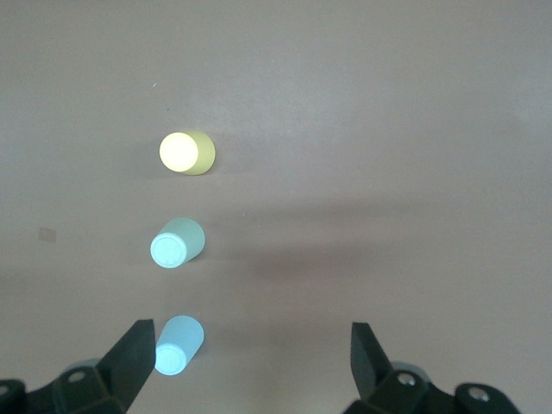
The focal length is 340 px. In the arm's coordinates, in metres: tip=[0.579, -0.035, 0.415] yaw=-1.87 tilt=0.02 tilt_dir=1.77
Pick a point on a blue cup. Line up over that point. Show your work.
Blue cup: at (181, 340)
Spot straight below the gripper: (274, 212)
Error right in the picture ≈ -0.154 m
Error up in the picture ≈ -0.202 m
Picture right, in the arm's axes = (cos(yaw), sin(yaw)) = (cos(-1.87), sin(-1.87)) = (-0.295, -0.956)
Picture up, in the arm's axes = (-sin(yaw), cos(yaw)) = (0.956, -0.295)
Move = error right × picture right + error up × picture up = -0.154 × (-0.295, -0.956) + (-0.202) × (0.956, -0.295) = (-0.148, 0.207) m
Target = tip + move = (0.579, -0.035) + (-0.148, 0.207) = (0.431, 0.172) m
Length of the move = √((-0.148)² + 0.207²) = 0.254 m
Already lined up (within 0.02 m)? 0.254 ≥ 0.02, so no
